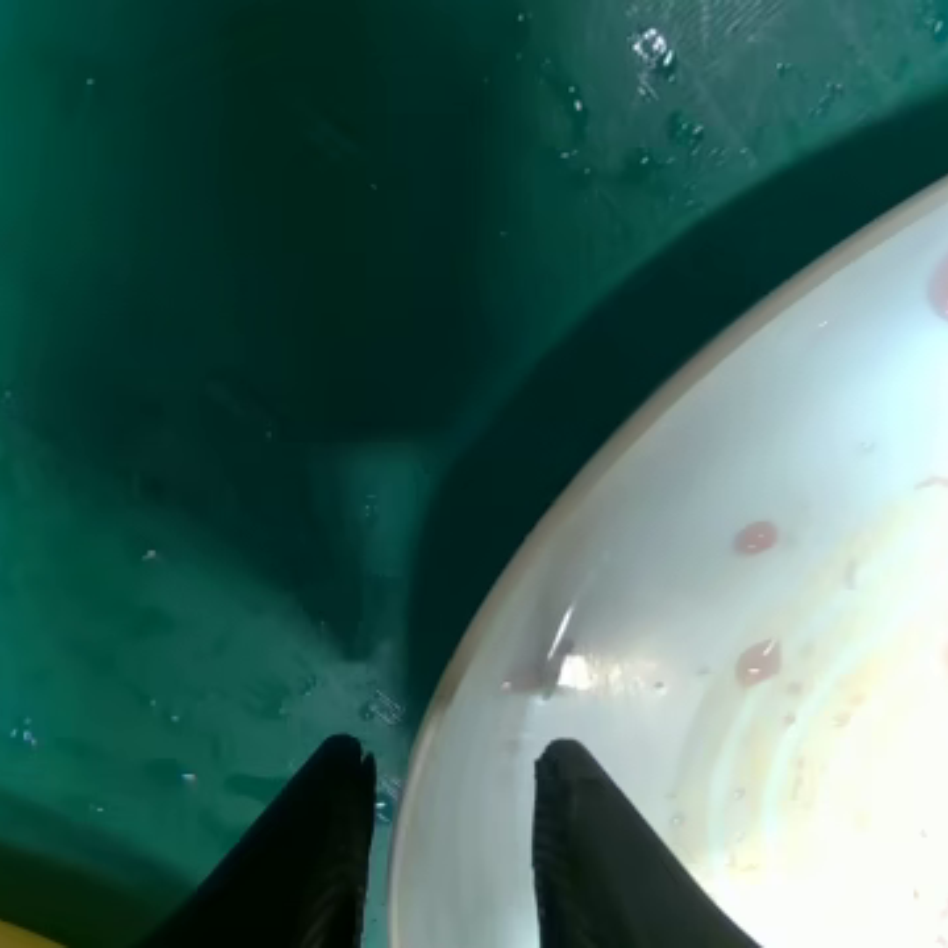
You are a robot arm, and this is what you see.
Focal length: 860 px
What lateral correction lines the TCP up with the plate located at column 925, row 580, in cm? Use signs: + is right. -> +5.6
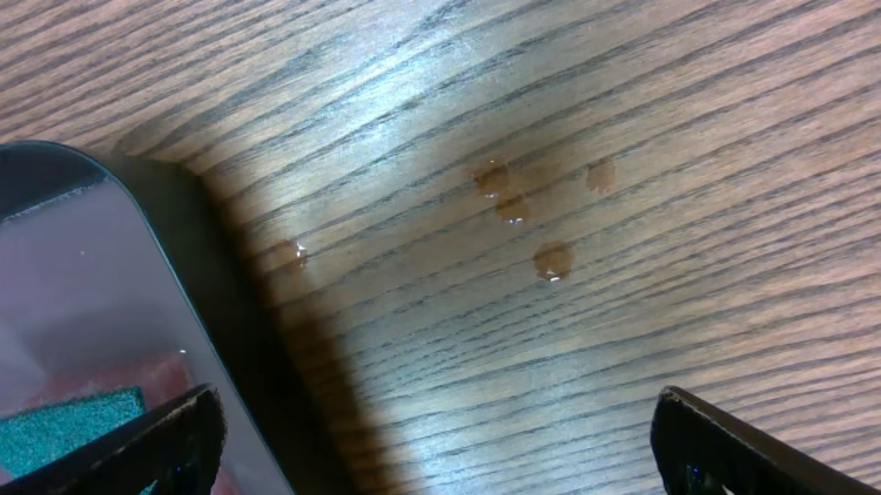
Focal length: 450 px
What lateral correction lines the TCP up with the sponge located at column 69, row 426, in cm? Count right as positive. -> -11.1
